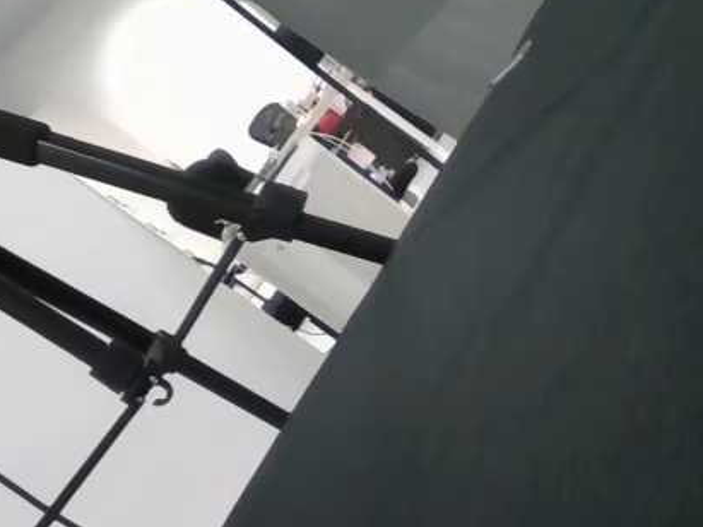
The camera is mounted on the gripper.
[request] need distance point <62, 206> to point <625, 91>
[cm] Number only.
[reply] 178.5
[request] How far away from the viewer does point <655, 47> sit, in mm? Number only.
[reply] 419
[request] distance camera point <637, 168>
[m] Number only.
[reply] 0.341
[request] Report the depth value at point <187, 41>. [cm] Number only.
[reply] 664.1
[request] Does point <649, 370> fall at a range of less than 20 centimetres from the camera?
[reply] nope
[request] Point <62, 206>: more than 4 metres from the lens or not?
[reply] nope
